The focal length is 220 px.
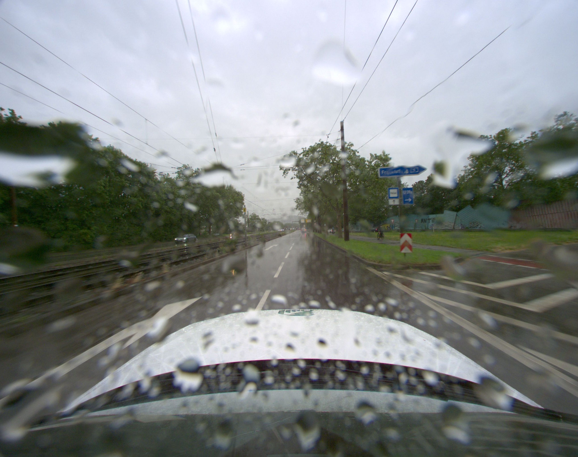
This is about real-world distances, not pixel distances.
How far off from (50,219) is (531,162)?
68.2 metres

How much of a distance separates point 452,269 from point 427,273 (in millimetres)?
1538

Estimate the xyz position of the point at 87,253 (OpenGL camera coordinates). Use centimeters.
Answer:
(-2188, -272, -2300)

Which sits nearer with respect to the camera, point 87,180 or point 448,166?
point 448,166

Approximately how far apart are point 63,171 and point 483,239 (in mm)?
45769

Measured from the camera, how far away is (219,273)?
299 inches

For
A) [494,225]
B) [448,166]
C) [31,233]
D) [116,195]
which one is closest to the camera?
[448,166]

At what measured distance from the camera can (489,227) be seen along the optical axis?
40.0 m

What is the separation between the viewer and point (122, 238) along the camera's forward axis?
104ft

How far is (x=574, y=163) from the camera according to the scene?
31.4 meters

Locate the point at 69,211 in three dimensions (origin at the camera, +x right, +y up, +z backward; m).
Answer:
(-27.76, 1.89, -26.88)

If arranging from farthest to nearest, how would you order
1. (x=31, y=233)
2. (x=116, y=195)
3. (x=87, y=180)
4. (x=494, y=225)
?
(x=494, y=225)
(x=116, y=195)
(x=87, y=180)
(x=31, y=233)

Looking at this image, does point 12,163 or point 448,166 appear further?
point 12,163

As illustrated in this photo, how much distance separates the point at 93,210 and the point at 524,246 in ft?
139

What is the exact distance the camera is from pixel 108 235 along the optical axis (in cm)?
2920

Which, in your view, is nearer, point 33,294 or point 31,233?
point 33,294

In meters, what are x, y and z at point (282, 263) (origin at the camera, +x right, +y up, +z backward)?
(-0.45, -1.58, -9.46)

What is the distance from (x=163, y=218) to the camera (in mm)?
40316

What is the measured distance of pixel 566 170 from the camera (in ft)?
111

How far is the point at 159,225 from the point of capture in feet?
135

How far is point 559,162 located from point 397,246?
152ft

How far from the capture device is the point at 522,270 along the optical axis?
7.21m

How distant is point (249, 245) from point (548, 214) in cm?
4648
